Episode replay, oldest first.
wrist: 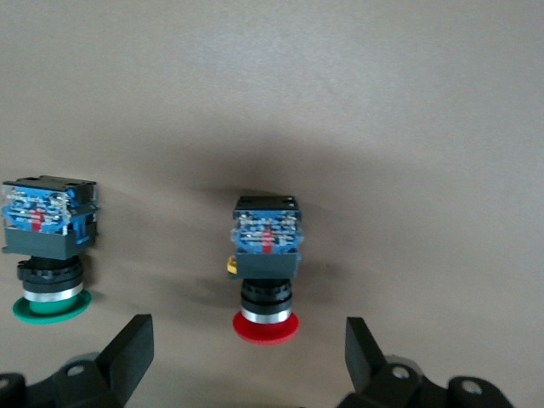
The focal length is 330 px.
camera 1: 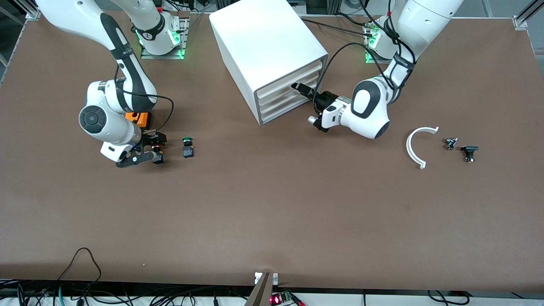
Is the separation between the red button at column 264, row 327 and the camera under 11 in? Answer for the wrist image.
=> yes
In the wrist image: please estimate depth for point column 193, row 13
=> 6.6 in
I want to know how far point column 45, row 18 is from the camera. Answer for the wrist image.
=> 6.7 in
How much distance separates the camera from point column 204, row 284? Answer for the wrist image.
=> 8.2 in
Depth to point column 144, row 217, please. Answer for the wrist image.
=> 7.7 in
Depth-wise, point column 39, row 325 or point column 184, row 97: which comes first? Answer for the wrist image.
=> point column 184, row 97
